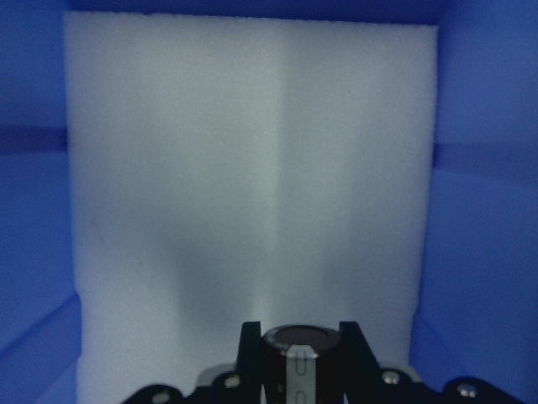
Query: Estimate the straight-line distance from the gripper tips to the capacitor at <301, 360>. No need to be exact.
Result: approximately 37 mm
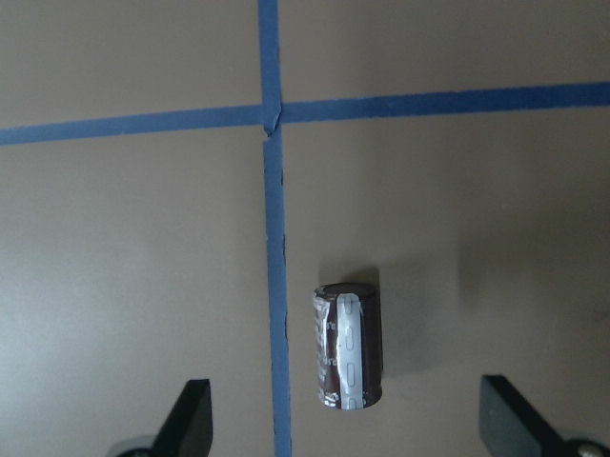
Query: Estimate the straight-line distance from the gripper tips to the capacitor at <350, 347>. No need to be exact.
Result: approximately 33 mm
